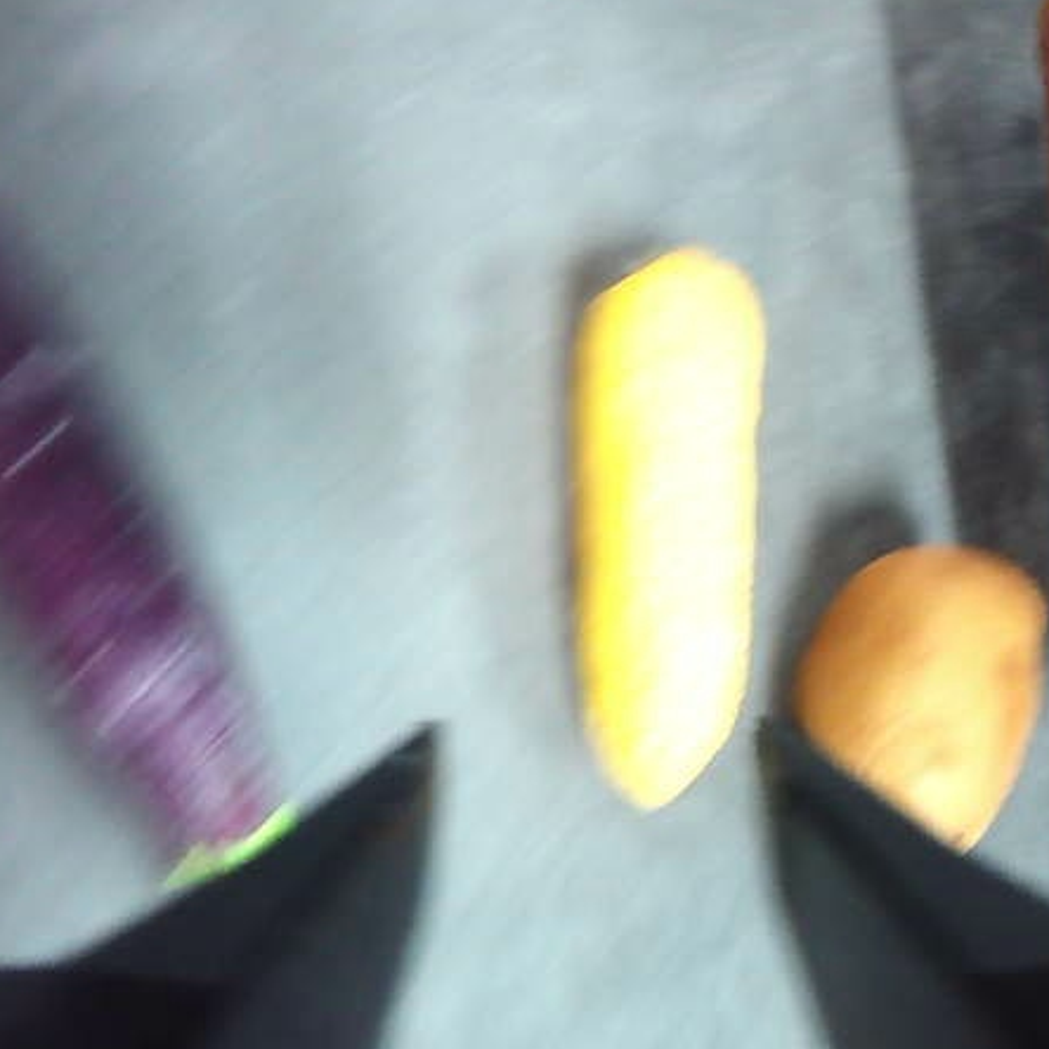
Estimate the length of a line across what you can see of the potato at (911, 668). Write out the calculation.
Physical span ≈ 6.3 cm
Opposite edges: (820, 623), (1031, 729)
Span in the image = √((1031 - 820)² + (729 - 623)²) = 236 px
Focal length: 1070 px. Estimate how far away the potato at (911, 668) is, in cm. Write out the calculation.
Distance = focal length · physical span / span in the image = 1070 · 6.3 / 236 = 28.6 cm
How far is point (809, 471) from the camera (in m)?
0.330
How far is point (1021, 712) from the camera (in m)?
0.295
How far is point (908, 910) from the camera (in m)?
0.086
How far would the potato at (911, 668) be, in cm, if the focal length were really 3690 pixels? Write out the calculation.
Distance = focal length · physical span / span in the image = 3690 · 6.3 / 236 = 98.5 cm
